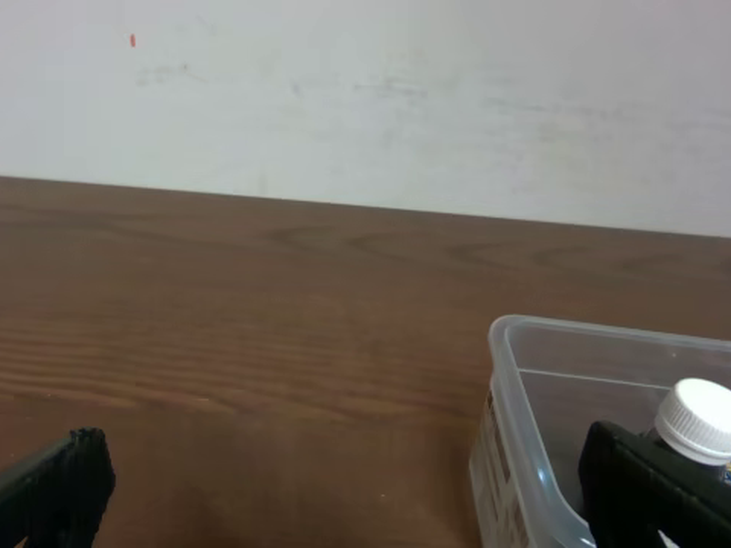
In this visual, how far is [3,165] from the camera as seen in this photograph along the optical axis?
0.562 m

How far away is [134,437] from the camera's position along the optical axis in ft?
0.935

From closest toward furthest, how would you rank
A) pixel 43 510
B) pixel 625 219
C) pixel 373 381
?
pixel 43 510, pixel 373 381, pixel 625 219

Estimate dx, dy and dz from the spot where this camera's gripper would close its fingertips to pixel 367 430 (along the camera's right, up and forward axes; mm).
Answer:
(8, -66, 223)

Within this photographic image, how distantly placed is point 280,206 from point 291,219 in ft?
0.129

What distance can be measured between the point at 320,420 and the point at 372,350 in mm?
84

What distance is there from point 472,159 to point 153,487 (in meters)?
0.487

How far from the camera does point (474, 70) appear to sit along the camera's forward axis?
546 mm

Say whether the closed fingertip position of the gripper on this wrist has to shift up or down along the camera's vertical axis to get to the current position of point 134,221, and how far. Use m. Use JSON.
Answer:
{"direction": "up", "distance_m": 0.090}

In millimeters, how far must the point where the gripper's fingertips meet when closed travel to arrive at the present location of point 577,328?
214

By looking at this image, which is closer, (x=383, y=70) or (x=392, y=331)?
(x=392, y=331)

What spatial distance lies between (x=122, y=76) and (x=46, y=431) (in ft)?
1.316

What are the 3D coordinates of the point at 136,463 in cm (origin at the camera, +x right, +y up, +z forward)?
(-13.0, -10.7, 27.0)

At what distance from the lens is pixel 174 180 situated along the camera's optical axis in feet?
1.923

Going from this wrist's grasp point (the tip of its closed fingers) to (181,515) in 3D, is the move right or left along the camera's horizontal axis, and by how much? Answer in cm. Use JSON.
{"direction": "left", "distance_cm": 8.9}

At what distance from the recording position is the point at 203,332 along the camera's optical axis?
14.80 inches

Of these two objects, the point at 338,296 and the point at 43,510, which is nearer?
the point at 43,510

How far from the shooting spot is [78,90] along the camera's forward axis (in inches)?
20.73

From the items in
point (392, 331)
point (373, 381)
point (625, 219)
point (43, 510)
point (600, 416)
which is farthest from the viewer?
point (625, 219)

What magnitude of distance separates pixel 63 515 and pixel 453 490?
0.248 metres

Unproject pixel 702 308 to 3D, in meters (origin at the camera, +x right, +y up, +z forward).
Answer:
(0.339, -0.035, 0.515)

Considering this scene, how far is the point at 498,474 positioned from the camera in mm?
225

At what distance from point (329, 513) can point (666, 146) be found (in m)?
0.582

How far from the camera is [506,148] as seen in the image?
1.949 ft

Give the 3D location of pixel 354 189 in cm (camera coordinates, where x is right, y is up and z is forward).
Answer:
(-1.5, 10.4, 60.8)

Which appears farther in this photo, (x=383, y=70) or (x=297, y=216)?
(x=297, y=216)

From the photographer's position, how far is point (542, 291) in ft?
1.636
